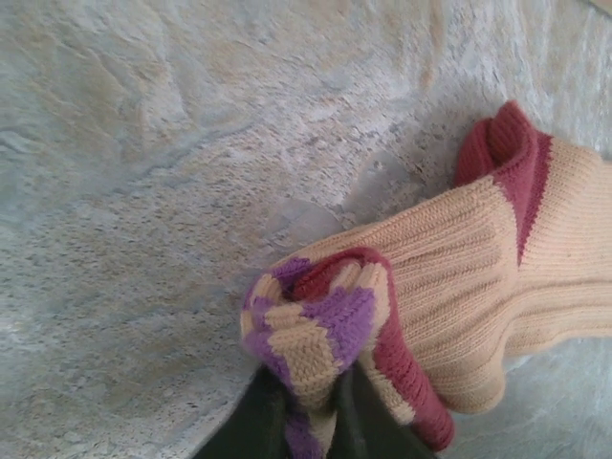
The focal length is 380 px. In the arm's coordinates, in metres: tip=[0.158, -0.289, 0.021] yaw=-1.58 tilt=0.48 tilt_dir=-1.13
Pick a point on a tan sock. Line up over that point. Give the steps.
Tan sock: pixel (500, 260)
Where the gripper would land: (286, 330)
Error right in the image ~ 0.059 m
Error up in the image ~ 0.020 m
Image right, in the arm's axes = (cos(yaw), sin(yaw)) = (cos(-1.58), sin(-1.58)) = (-0.009, -1.000)
Image up, in the arm's axes = (-sin(yaw), cos(yaw)) = (1.000, -0.009)
Move = error right * image right + error up * image up = 0.059 * (-0.009, -1.000) + 0.020 * (1.000, -0.009) = (0.019, -0.059) m
New position = tip + move = (0.158, -0.289) + (0.019, -0.059) = (0.177, -0.348) m
Length of the move = sqrt(0.019**2 + (-0.059)**2) = 0.062 m
Lined up before the move (within 0.02 m)? 0.062 >= 0.02, so no
